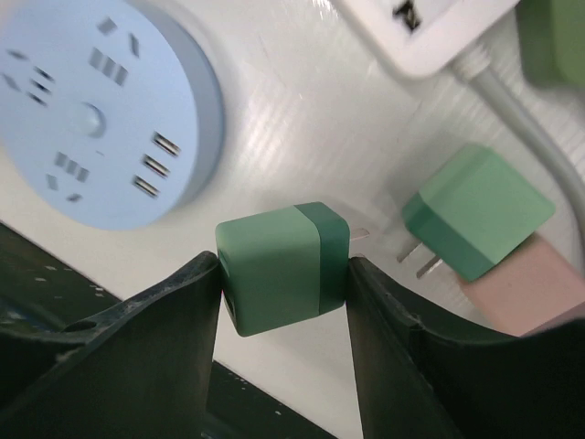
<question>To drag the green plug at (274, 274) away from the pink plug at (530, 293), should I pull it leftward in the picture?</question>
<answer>Yes</answer>
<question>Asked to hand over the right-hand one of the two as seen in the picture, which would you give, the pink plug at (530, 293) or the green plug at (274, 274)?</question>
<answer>The pink plug</answer>
